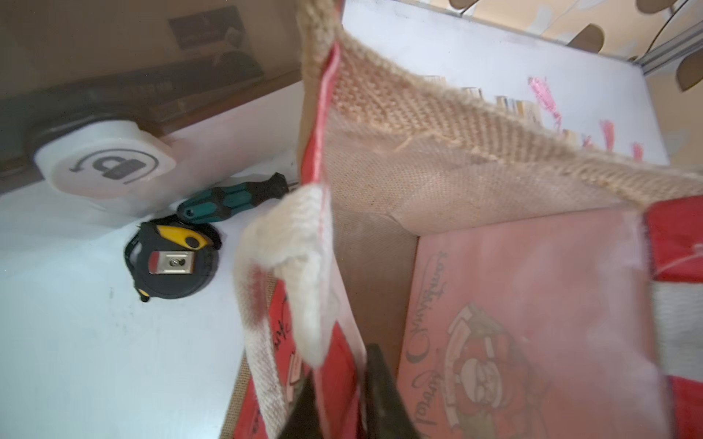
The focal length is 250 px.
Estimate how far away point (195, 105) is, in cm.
13.8
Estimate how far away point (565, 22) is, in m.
0.481
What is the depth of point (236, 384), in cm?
23.8
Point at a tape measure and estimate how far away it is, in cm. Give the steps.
Pixel: (174, 266)
Endpoints: (165, 217), (183, 296)
Span in the image = sqrt((183 - 165)^2 + (296 - 217)^2) = 81 px
Actual span ≈ 7.3 cm
Depth = focal length * actual span / span in the image = 250 * 7.3 / 81 = 22.5 cm
